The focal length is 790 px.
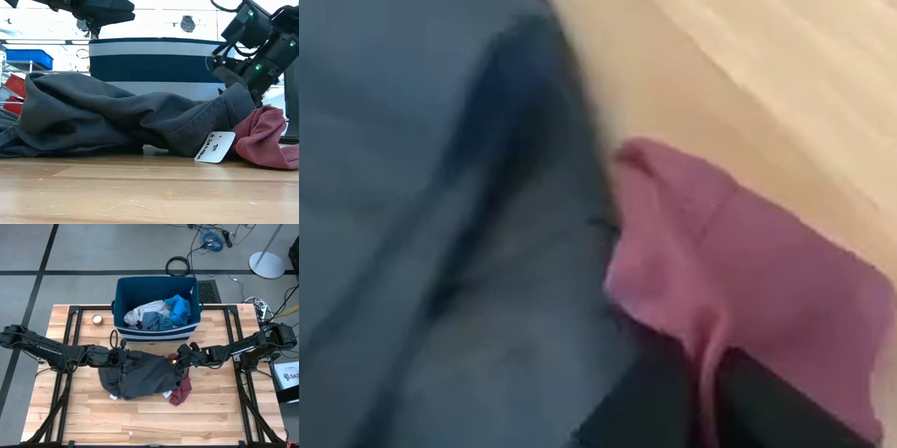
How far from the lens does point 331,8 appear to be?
141mm

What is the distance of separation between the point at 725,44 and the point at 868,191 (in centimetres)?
4.8

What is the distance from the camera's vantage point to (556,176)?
6.40 inches

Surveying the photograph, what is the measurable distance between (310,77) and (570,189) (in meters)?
0.053

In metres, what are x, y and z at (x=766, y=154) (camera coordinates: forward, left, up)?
(0.170, -0.037, 0.015)

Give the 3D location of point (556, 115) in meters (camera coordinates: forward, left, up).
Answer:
(0.168, 0.009, 0.023)

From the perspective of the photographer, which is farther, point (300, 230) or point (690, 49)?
point (690, 49)

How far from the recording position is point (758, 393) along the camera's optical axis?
8.7 centimetres

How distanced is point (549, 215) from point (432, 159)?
0.026 m

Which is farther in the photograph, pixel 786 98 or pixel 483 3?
pixel 786 98

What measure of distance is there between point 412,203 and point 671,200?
0.053m

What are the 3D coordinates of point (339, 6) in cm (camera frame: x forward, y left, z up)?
(14.1, 4.5, 3.8)

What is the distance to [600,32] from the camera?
190 millimetres

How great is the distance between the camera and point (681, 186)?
0.425 ft

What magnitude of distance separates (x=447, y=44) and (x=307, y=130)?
0.038 m

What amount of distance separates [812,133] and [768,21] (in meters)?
0.031

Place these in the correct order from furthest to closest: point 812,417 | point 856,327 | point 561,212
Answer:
1. point 561,212
2. point 856,327
3. point 812,417

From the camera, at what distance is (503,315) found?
0.150 meters

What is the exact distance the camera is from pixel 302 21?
0.467ft

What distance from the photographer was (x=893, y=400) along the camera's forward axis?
14.6 centimetres

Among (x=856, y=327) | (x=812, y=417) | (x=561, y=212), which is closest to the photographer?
(x=812, y=417)

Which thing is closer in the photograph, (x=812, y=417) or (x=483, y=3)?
(x=812, y=417)

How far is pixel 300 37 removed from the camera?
14.3cm
